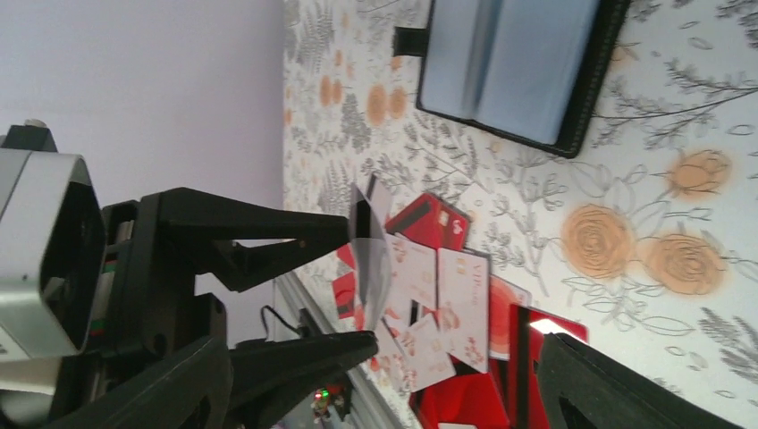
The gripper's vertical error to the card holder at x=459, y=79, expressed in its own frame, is 44 mm up.
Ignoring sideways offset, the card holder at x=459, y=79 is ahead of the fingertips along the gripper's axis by 208 mm.
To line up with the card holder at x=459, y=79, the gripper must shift right.
